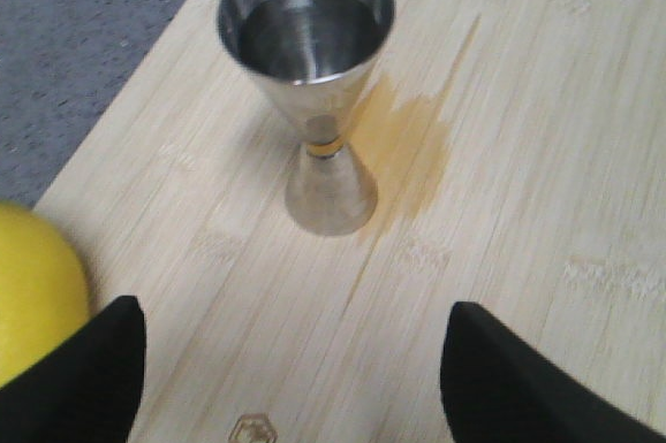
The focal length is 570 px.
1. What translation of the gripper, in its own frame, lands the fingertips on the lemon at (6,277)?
left by 94 mm, then down by 24 mm, then forward by 67 mm
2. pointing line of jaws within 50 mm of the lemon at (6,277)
no
